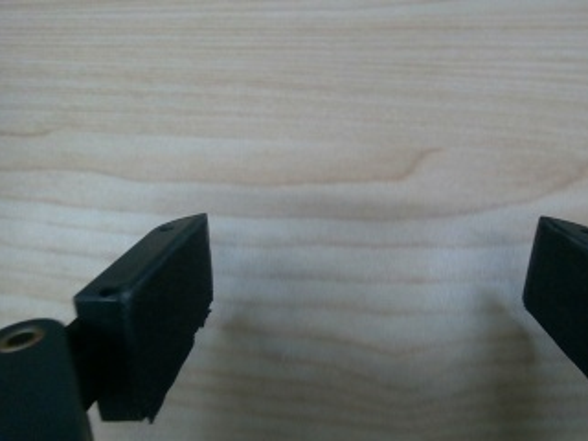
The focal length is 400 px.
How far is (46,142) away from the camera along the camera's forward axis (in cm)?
14.8

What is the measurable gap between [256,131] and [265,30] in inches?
2.17

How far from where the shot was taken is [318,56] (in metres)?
0.156

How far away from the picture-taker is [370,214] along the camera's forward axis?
0.121m

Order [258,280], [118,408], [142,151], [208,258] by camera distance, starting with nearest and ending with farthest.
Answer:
1. [118,408]
2. [208,258]
3. [258,280]
4. [142,151]

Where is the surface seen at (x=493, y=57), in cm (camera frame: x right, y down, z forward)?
(7.7, -6.3, 14.7)

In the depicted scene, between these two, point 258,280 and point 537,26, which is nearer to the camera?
point 258,280

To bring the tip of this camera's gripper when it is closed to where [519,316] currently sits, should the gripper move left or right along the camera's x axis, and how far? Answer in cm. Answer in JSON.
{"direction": "right", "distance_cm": 4.2}

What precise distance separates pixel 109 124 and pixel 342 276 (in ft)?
0.333

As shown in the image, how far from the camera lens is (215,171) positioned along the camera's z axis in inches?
5.27

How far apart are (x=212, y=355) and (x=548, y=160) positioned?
0.119m

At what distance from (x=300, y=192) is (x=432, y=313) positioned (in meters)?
0.054

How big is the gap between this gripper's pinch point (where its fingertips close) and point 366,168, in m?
0.030

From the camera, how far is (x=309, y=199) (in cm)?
12.5

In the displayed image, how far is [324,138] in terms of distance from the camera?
13.6 centimetres

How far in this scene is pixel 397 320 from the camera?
105 millimetres

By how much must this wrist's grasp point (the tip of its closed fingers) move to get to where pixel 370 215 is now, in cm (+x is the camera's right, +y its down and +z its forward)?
(0.5, -0.8, 0.9)

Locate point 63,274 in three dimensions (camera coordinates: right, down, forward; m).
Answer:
(-0.066, 0.016, 0.121)

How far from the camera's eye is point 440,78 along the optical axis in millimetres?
145

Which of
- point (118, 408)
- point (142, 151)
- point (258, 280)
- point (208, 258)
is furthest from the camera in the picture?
point (142, 151)

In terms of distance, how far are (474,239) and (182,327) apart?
8.3 cm

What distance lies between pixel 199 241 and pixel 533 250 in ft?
0.242

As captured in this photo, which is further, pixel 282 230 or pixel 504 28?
pixel 504 28

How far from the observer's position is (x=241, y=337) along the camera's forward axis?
4.21 inches

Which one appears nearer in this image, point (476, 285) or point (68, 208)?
point (476, 285)

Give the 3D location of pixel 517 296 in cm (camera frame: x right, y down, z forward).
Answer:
(6.1, 2.1, 10.4)

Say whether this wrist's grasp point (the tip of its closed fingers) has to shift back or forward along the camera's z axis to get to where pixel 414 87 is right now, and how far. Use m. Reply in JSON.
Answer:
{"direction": "forward", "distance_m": 0.033}
